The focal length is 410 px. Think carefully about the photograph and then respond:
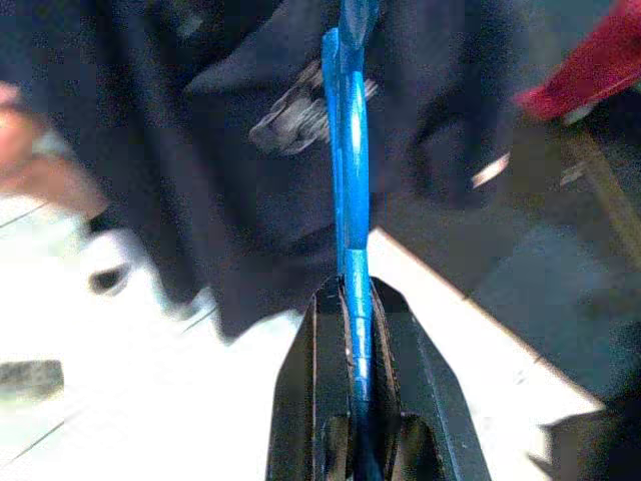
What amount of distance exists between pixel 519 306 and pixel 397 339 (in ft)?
3.197

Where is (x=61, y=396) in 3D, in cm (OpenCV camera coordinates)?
(-49.6, 31.3, 77.9)

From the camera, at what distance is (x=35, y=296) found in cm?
88.4

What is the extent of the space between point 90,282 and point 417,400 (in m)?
0.983

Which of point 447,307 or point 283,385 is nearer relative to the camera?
point 283,385

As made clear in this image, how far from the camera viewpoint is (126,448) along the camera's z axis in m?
0.749

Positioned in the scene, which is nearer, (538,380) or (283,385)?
(283,385)

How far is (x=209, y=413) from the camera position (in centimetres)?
78.7

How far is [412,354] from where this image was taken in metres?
0.073

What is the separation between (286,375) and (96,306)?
953 mm

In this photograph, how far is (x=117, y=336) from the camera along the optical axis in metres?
0.853

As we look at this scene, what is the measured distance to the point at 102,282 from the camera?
0.898 metres

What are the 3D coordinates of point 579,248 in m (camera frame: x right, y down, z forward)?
(0.679, 0.035, 1.044)

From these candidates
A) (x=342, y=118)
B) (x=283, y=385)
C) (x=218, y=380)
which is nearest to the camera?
(x=283, y=385)

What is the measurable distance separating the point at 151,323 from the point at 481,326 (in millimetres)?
725

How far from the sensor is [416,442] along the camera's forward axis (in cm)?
6.6

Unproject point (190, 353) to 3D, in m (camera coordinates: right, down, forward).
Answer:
(-0.268, 0.249, 0.846)

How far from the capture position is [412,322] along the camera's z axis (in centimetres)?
8.1

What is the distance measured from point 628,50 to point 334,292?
1.212 metres

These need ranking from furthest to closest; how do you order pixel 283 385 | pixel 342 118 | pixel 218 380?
pixel 218 380, pixel 342 118, pixel 283 385

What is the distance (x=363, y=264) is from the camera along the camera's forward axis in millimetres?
89

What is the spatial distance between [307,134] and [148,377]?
0.677 m

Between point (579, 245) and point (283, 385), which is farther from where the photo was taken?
point (579, 245)
